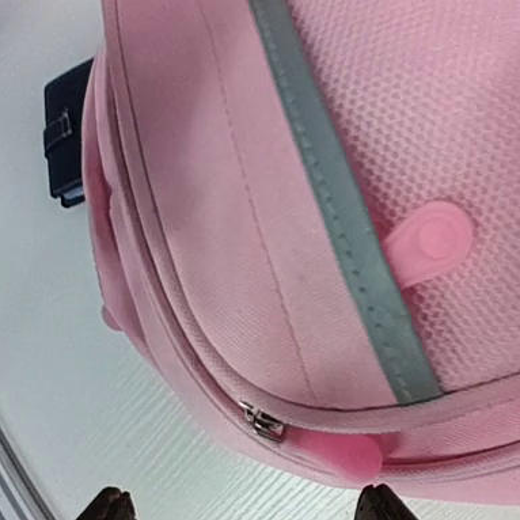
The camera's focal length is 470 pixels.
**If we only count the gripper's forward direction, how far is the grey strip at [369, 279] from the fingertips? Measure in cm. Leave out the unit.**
2.5

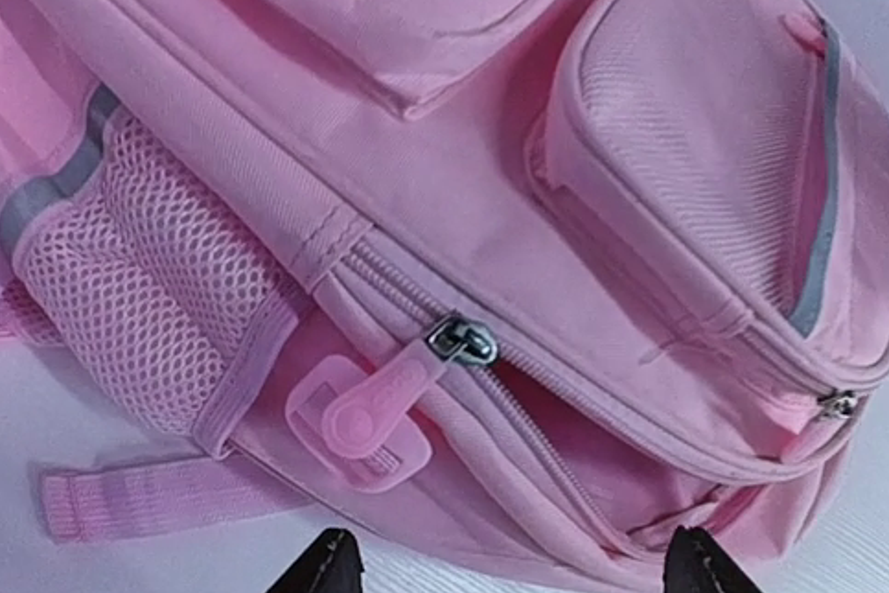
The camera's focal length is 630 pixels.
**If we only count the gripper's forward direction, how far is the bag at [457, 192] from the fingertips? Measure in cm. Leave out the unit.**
7.7

